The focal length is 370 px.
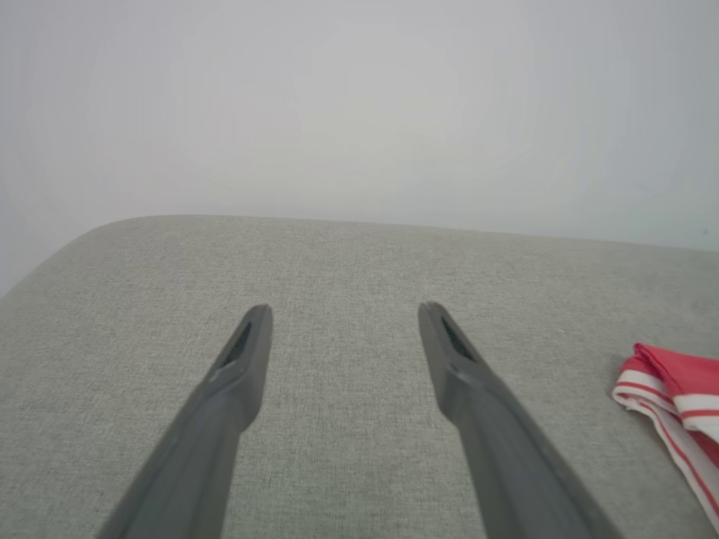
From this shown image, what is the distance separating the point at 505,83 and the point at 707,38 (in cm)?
23.4

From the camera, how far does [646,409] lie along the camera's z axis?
20.9 cm

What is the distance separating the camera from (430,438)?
0.195 meters

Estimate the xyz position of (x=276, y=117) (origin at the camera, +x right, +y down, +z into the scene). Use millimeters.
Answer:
(-105, -190, 449)

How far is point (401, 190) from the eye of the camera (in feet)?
1.699

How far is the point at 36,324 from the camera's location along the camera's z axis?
0.810 ft

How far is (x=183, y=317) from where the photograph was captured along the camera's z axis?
0.848ft

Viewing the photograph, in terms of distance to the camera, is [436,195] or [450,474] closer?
[450,474]

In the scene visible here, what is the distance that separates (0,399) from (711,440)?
1.312 ft

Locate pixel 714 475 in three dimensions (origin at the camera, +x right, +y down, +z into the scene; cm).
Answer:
(17.9, 10.4, 18.4)

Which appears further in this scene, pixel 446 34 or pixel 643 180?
pixel 643 180

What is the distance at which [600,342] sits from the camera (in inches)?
9.96

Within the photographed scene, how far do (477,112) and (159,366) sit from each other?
44.4 centimetres

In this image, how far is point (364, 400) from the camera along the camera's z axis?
0.692 feet

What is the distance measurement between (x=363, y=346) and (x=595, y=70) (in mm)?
441

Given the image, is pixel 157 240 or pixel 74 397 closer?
pixel 74 397

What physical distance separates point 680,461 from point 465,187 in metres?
0.396

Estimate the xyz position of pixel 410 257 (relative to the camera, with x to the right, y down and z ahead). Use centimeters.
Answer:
(4.4, -1.1, 33.1)

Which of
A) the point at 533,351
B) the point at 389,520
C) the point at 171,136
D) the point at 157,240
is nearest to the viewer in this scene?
the point at 389,520

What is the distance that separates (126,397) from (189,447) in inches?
7.16

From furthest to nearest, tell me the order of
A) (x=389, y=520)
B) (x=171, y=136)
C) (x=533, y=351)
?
(x=171, y=136) → (x=533, y=351) → (x=389, y=520)

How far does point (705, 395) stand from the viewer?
0.669 feet

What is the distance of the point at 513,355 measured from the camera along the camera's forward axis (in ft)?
0.791
